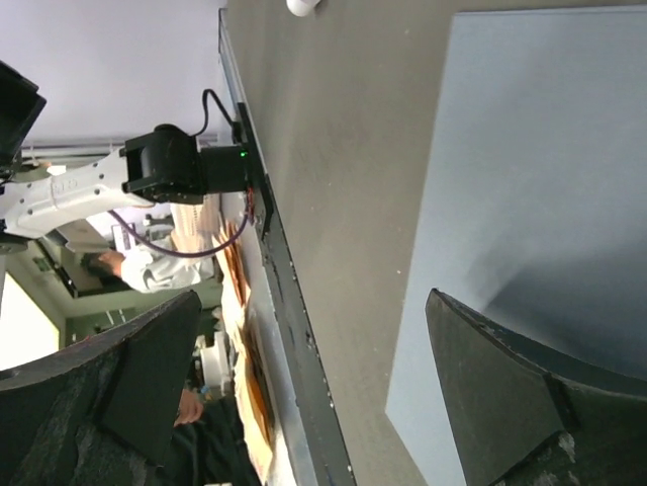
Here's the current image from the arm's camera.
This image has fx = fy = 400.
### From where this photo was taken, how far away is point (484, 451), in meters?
Looks like 0.098 m.

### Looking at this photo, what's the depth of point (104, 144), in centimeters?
I'd estimate 79.7 cm.

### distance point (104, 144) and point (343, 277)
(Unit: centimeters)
roughly 71.6 cm

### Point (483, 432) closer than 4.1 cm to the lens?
No.

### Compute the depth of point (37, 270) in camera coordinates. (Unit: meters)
The camera is 4.397 m from point (37, 270).

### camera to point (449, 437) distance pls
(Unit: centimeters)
Around 19.0 cm.

